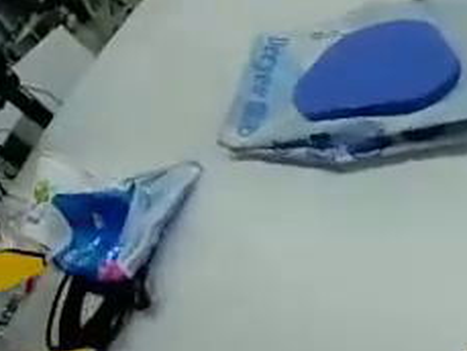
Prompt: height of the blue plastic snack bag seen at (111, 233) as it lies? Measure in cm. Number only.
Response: 4.3

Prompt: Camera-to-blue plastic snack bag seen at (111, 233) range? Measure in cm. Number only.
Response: 31.4

